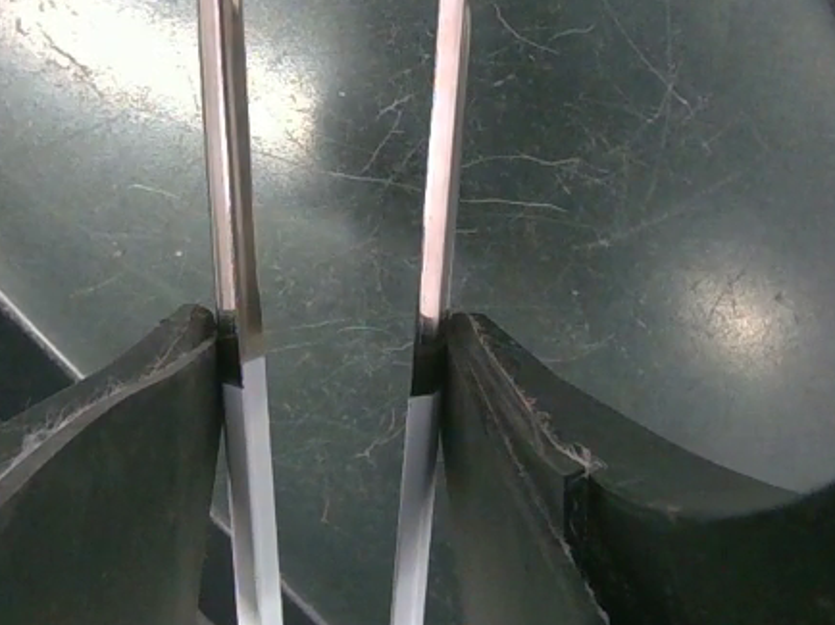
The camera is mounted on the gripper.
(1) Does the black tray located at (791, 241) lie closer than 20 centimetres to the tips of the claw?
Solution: yes
